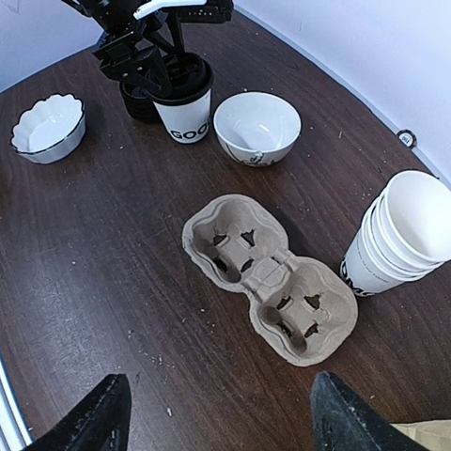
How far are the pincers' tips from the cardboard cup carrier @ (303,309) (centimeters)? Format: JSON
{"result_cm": 28.5}

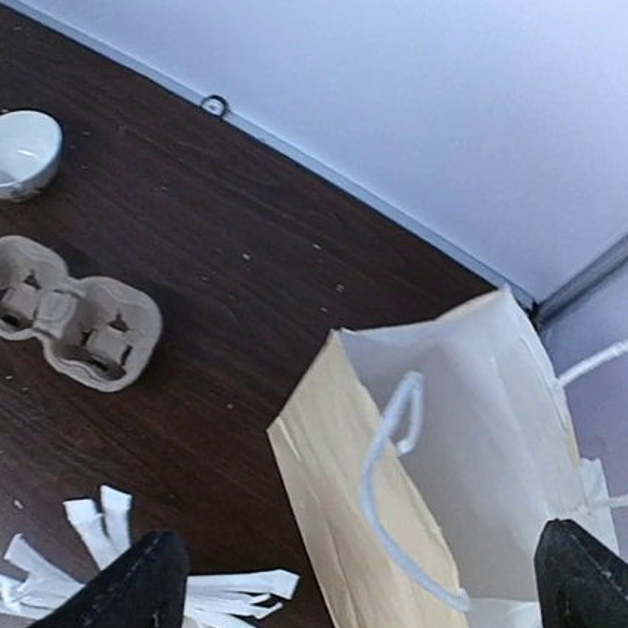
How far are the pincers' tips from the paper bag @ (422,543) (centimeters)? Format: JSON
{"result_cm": 14.5}

